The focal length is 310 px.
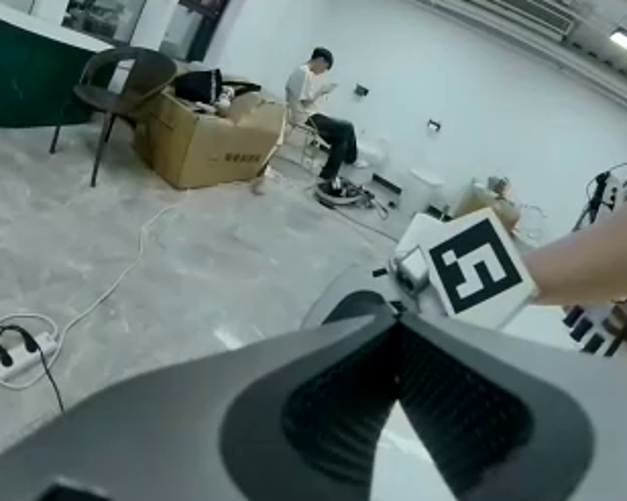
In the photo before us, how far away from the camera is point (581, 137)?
2.56 meters

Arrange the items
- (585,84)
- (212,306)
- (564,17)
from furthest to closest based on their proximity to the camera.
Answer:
(585,84)
(564,17)
(212,306)

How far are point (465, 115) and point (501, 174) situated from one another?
2.871ft

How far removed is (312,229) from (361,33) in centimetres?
299.0

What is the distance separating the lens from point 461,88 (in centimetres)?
306.5

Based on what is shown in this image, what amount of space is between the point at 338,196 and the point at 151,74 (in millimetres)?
1725

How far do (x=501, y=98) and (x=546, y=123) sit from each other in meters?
0.64

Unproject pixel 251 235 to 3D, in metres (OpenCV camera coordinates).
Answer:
(-0.362, -0.083, 1.857)

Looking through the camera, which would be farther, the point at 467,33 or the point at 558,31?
the point at 467,33

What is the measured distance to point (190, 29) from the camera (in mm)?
2844

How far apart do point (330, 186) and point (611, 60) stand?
12.191 feet

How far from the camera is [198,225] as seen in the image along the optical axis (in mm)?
1706

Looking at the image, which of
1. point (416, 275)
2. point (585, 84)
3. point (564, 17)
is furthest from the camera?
point (585, 84)

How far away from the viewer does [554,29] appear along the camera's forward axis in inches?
76.70

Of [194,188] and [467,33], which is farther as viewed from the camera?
[467,33]

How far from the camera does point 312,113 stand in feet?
9.26

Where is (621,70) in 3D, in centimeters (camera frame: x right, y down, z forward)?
(365.9, -199.1, 206.6)

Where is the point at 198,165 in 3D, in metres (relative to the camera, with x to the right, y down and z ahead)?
(-0.727, -0.492, 1.882)

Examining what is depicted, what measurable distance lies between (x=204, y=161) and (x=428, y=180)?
2278 mm

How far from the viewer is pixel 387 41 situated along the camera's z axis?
10.736 feet

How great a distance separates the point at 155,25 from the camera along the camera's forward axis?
7.219ft

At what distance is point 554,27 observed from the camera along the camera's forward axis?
1.92 metres

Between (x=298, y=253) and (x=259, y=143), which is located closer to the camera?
(x=298, y=253)
